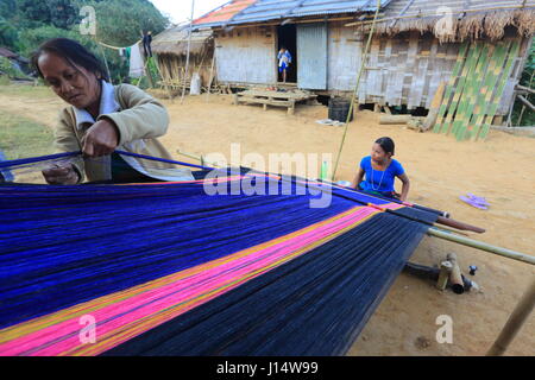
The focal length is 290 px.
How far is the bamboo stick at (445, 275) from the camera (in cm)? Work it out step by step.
Edges: (447, 260), (441, 290)
Actual size ≈ 20.1 cm
Size in pixels = √((447 − 441)² + (290 − 260)²) = 31 px
Depth = focal length × actual size ÷ size in pixels = 290 × 20.1 ÷ 31 = 188.0 cm
